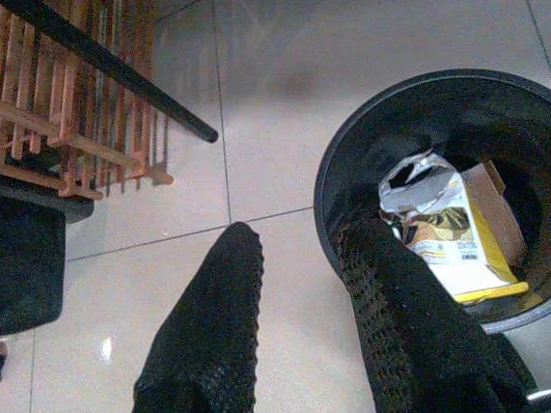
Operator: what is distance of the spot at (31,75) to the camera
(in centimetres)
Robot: I'd say 63.2 centimetres.
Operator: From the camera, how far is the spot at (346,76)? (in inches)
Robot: It's roughly 28.7 inches from the lens.
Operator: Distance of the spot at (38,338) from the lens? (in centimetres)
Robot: I'd say 91.2 centimetres.
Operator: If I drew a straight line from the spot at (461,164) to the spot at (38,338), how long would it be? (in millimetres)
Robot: Looks like 972 millimetres.
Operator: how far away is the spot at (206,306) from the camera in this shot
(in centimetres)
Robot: The depth is 6.9 centimetres.
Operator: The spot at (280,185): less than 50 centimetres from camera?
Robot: No
